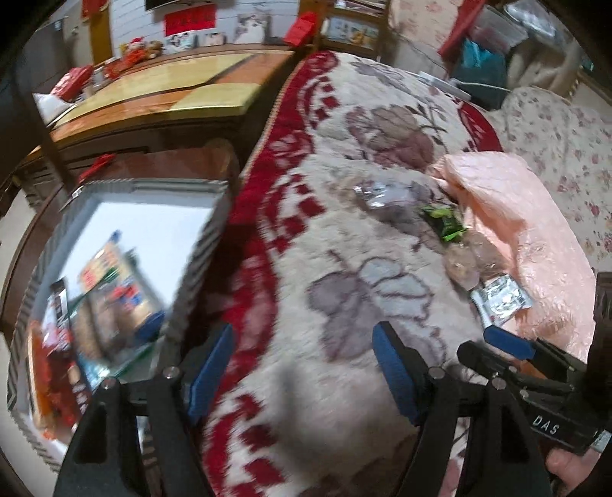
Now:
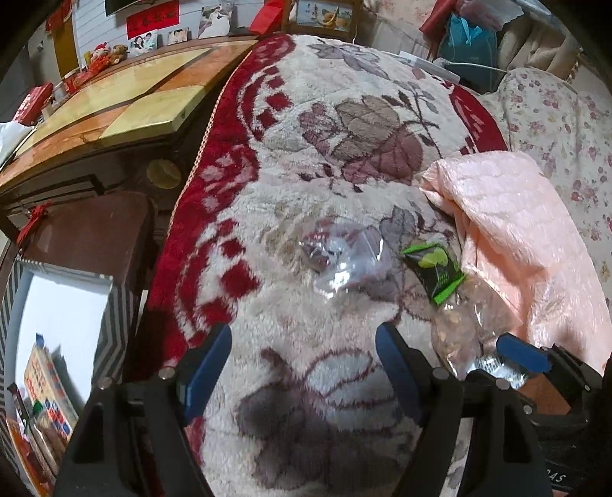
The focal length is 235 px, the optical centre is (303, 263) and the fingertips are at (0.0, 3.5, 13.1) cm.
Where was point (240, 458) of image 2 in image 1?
[310, 327]
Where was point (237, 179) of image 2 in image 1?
[300, 152]
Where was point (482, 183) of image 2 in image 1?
[478, 170]
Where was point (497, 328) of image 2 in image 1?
[493, 263]
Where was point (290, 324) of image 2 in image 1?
[347, 235]
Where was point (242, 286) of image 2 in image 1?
[313, 210]
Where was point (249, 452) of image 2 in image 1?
[318, 322]
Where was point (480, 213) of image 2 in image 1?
[475, 186]
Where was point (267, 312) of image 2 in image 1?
[331, 227]
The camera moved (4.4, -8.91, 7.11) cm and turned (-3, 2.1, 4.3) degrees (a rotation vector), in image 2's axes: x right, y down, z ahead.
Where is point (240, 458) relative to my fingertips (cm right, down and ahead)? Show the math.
Match in image 1: (310, 327)
Lens distortion: too large to triangulate
Estimated depth ≈ 11.1 cm
Right of the camera ≈ -4.1 cm
Down from the camera ≈ 12.8 cm
Offset = (right, down, depth) − fingertips = (-4.1, 12.8, 11.1) − (0.0, 3.5, 13.1) = (-4.1, 9.3, -2.0) cm
Between the fingers? no
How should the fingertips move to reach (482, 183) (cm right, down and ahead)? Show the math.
Match in image 1: (478, 170)
Lens distortion: too large to triangulate
Estimated depth ≈ 21.0 cm
Right of the camera ≈ 21.5 cm
Down from the camera ≈ -9.6 cm
Offset = (right, down, depth) − fingertips = (21.5, -9.6, 21.0) − (0.0, 3.5, 13.1) = (21.5, -13.1, 7.9) cm
Between the fingers? no
